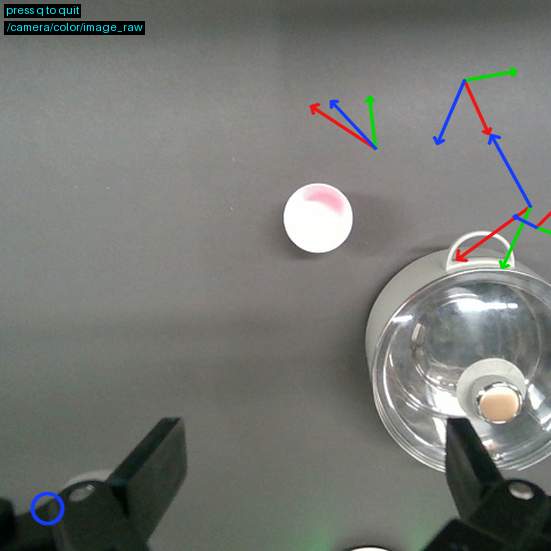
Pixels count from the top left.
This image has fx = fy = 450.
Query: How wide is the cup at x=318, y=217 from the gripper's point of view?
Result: 7.9 centimeters
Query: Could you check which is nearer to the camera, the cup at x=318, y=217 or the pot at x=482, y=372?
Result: The pot
